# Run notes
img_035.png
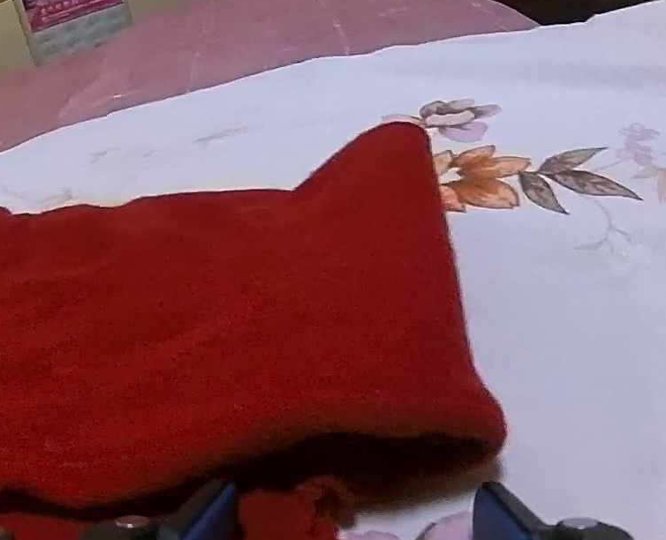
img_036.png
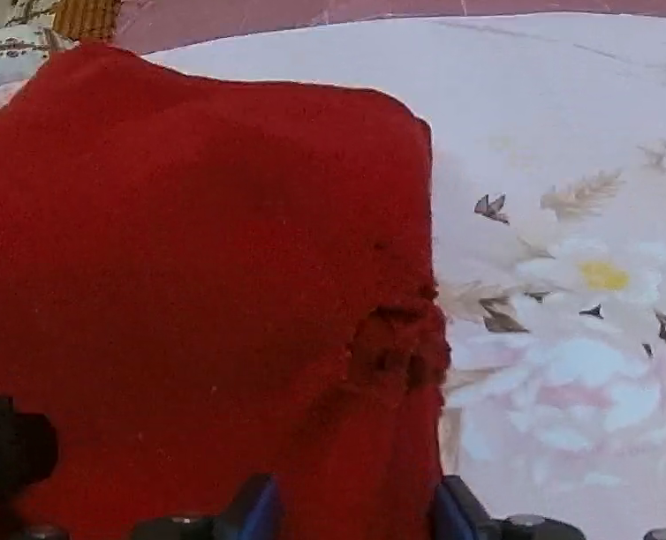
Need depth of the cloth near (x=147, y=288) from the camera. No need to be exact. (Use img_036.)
Around 19 cm.
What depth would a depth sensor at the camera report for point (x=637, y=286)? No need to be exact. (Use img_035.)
21 cm from the camera.
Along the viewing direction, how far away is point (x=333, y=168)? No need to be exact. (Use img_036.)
It's roughly 22 cm from the lens.
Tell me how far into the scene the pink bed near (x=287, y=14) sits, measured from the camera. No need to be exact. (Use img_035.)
Roughly 144 cm from the viewpoint.
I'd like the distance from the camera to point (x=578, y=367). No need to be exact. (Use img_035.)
19 cm, roughly.
